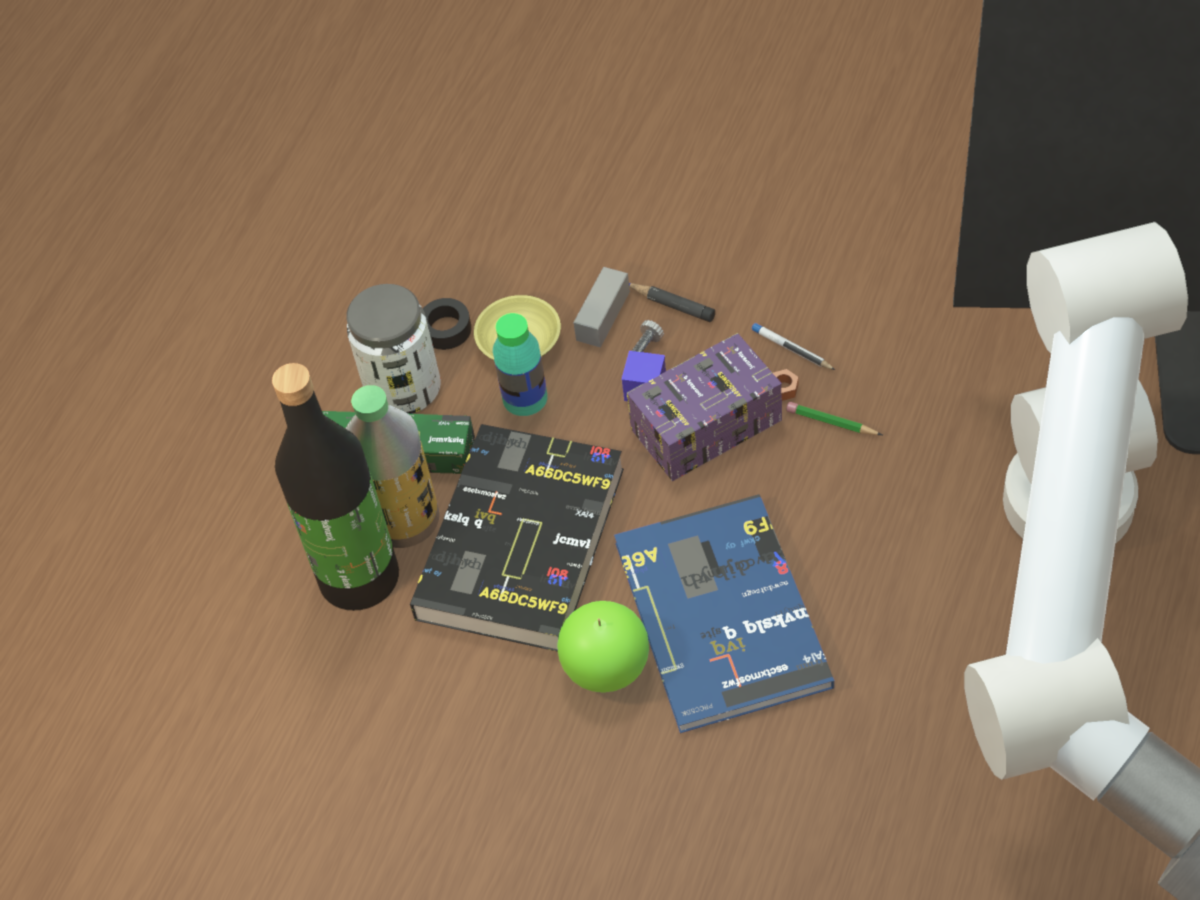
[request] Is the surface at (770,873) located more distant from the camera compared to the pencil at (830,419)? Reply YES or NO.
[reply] NO
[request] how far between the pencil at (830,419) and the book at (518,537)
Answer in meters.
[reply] 0.3
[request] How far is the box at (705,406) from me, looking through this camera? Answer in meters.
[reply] 1.8
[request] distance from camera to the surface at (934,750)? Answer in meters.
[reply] 1.7
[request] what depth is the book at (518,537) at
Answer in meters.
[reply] 1.8
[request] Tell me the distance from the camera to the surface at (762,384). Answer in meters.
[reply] 1.8
